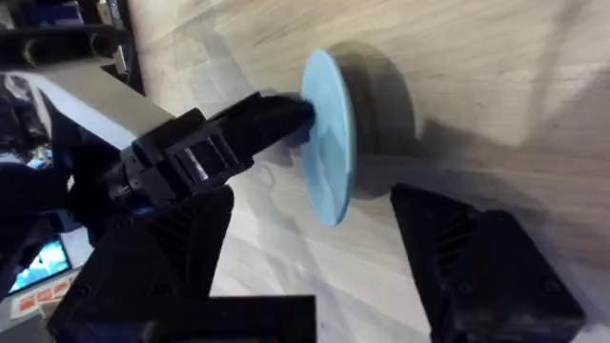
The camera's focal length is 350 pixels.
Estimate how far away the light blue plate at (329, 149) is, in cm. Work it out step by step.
Physical span ≈ 10.7 cm
Edges: (328, 53), (328, 225)
Span in the image = 225 − 53 = 172 px
Depth = focal length × physical span ÷ span in the image = 350 × 10.7 ÷ 172 = 21.8 cm
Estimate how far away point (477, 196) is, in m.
0.190
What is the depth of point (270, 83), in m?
0.305
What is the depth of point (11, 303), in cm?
305.4
